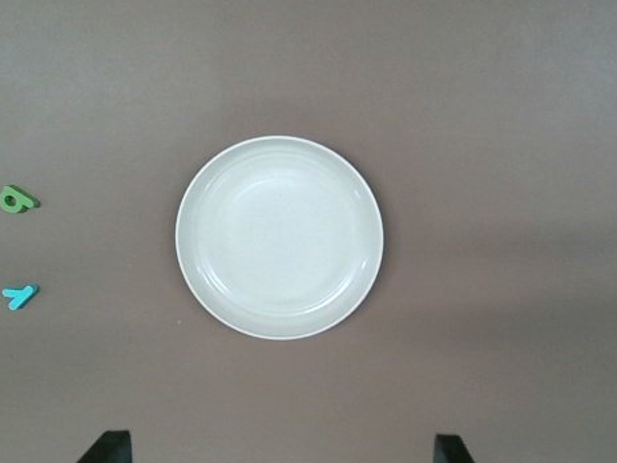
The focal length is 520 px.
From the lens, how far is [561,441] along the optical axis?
54.3 centimetres

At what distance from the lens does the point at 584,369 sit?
1.730 ft

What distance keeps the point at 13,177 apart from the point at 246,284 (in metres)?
0.253

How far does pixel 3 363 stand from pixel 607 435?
0.663 m

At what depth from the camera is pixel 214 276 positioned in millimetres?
518

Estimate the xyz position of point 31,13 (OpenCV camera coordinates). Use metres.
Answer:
(-0.256, -0.200, 0.489)

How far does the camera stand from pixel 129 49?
49.1 centimetres

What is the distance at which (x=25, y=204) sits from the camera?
1.692ft

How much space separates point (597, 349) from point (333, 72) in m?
0.391

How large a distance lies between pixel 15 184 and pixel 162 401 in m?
0.270

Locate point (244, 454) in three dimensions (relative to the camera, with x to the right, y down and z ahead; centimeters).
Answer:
(-7.2, 24.9, 56.3)

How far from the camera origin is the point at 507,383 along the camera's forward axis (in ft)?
1.752

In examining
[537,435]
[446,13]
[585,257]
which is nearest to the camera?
[446,13]

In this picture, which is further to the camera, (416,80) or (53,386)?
(53,386)

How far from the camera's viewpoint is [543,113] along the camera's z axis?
0.486m

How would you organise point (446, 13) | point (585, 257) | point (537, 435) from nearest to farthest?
1. point (446, 13)
2. point (585, 257)
3. point (537, 435)

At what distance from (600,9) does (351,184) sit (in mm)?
275

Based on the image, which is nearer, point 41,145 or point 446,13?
point 446,13

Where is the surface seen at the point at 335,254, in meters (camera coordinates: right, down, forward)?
(0.027, 0.024, 0.513)

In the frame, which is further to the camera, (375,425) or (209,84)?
(375,425)

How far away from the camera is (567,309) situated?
517 millimetres

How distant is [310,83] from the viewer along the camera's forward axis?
1.609 feet

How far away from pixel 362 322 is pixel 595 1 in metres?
0.370
